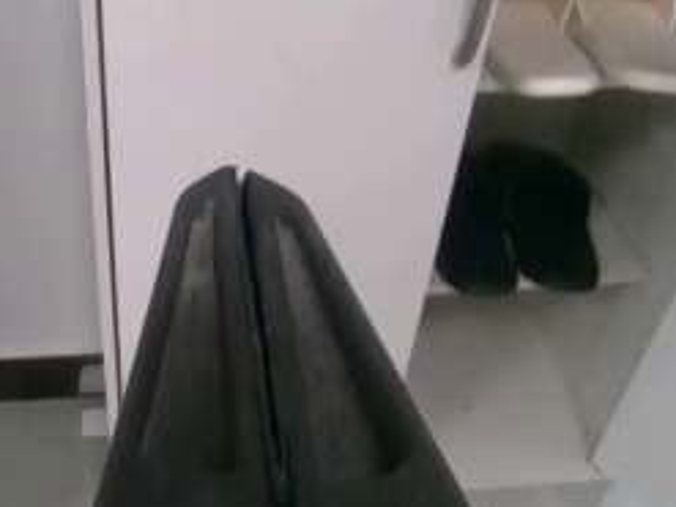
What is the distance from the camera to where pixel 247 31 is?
0.55 meters

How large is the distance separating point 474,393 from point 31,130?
54.7 cm

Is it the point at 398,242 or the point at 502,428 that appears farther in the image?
the point at 502,428

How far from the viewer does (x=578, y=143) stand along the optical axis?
966 millimetres

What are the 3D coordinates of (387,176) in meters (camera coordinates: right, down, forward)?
(0.032, -0.054, 0.648)

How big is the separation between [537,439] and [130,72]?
616mm

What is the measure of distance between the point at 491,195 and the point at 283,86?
35.5 cm

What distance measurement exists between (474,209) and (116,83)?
16.59 inches

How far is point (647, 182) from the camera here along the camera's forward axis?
860 mm

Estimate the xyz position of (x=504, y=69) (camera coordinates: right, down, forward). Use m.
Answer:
(0.123, -0.140, 0.707)

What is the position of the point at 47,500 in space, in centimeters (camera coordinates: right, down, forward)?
(-33.1, 28.3, 97.7)

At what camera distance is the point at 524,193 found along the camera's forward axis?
889 millimetres

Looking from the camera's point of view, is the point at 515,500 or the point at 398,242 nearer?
the point at 398,242

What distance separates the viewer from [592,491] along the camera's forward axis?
3.180ft

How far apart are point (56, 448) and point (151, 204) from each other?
54.1 cm

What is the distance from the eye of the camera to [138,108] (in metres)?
0.56

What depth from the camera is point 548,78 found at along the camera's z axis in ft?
2.32

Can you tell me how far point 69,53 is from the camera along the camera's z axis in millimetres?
808

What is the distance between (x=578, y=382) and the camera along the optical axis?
3.243 feet

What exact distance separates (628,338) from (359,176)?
0.38 meters
